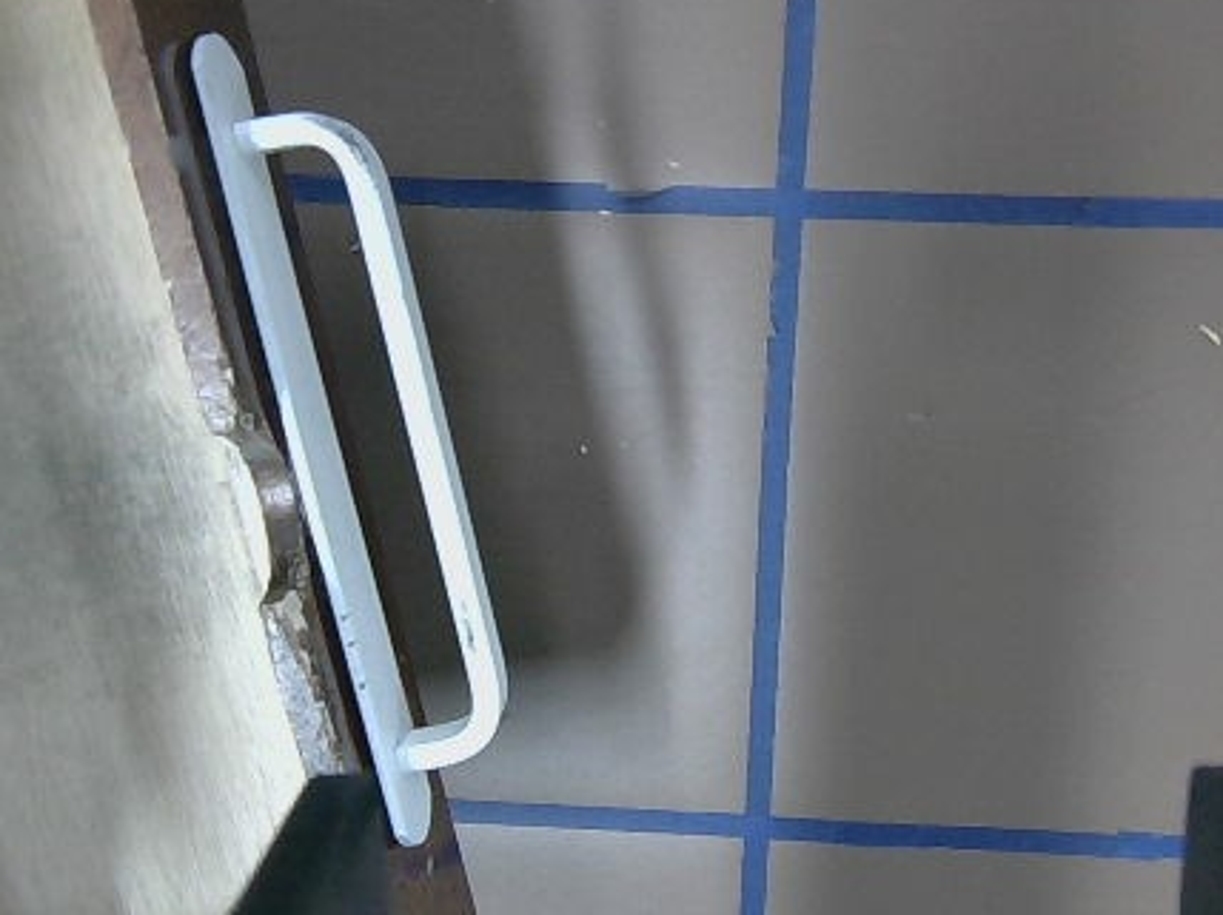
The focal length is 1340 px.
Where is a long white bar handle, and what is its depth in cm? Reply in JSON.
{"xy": [246, 138], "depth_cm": 30.6}
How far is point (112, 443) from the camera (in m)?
0.369
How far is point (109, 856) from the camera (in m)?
0.397
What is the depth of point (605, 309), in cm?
47.2
